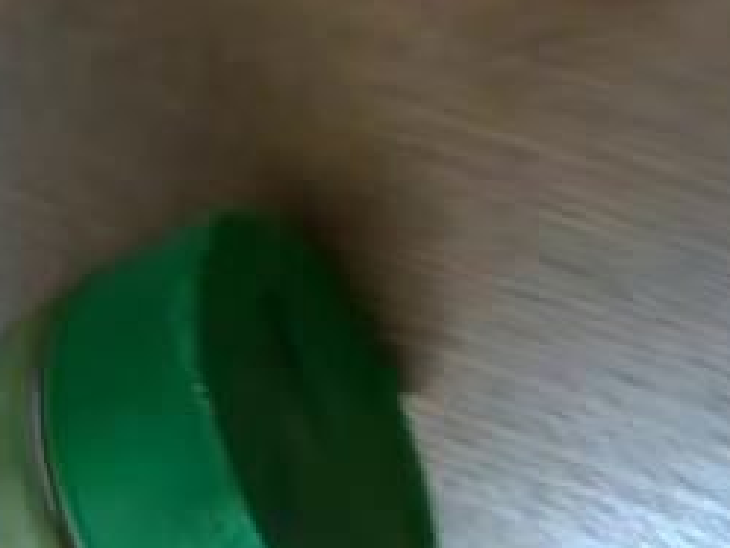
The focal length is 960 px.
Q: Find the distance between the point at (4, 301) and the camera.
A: 17.7 cm
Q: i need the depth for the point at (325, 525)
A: 12.5 cm
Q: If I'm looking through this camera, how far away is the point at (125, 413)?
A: 11.2 cm
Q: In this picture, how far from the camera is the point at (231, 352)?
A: 12.0 cm
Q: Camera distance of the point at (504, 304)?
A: 16.3 cm
